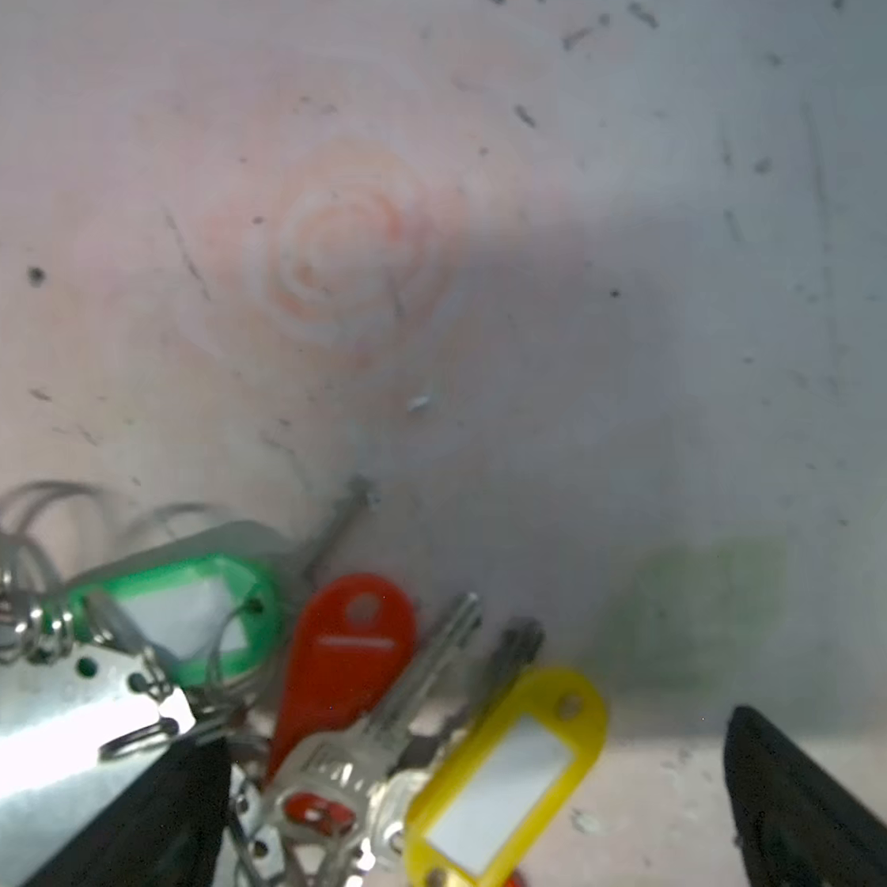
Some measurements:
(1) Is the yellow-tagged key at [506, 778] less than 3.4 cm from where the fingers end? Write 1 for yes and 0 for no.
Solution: 1
